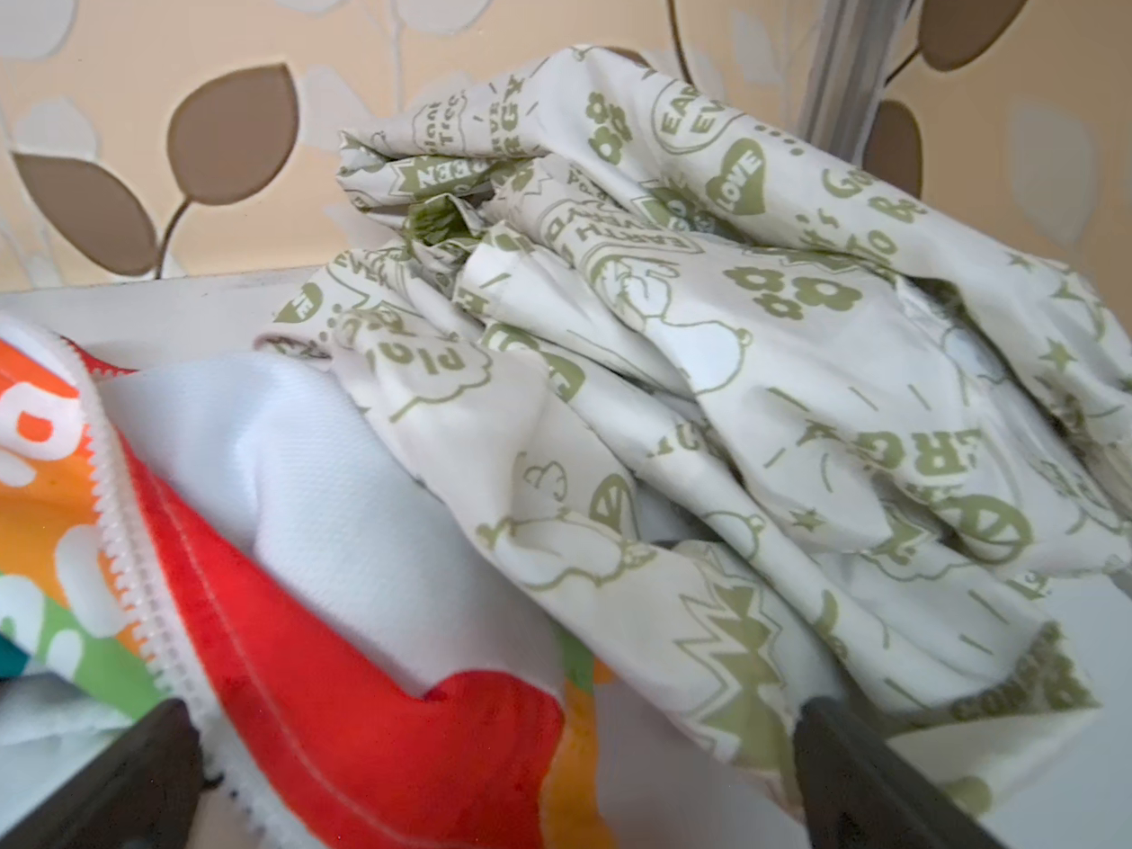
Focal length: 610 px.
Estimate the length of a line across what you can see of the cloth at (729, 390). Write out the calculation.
True size ≈ 33.8 cm
Opposite edges: (373, 126), (1060, 636)
Size in pixels = √((1060 − 373)² + (636 − 126)²) = 856 px
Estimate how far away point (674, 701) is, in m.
0.105
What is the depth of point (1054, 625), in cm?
13.9
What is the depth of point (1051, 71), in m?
0.308
